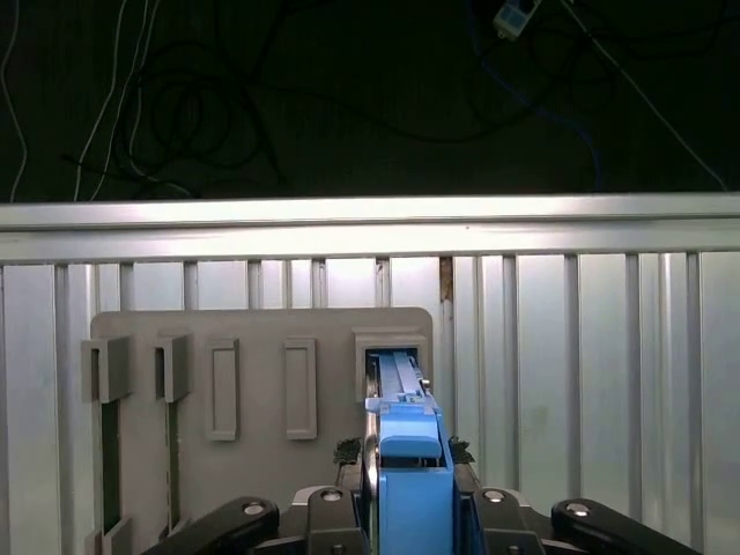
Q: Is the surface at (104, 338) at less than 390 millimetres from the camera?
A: yes
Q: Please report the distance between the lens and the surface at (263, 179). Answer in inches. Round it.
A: 44 inches
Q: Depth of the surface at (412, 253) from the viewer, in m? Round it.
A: 0.29 metres
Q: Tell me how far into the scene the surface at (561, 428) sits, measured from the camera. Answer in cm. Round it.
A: 29 centimetres
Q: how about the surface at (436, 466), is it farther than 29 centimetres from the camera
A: no
